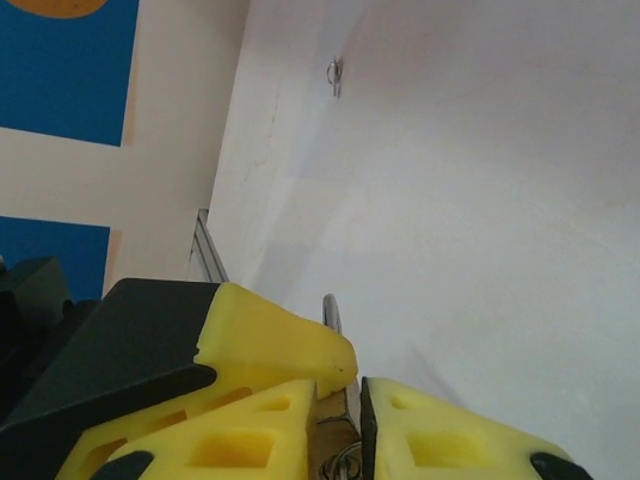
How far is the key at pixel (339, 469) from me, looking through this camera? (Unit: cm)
About 10.3 centimetres.
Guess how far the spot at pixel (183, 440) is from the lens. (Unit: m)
0.068 metres from the camera.
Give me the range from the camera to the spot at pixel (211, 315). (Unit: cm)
Roughly 10.7 centimetres.
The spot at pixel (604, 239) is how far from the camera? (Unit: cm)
The camera is 14.7 centimetres from the spot at pixel (604, 239).
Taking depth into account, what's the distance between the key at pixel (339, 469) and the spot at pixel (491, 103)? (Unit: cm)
It comes to 16.1 centimetres.
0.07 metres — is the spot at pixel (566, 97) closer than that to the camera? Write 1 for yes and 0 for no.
0
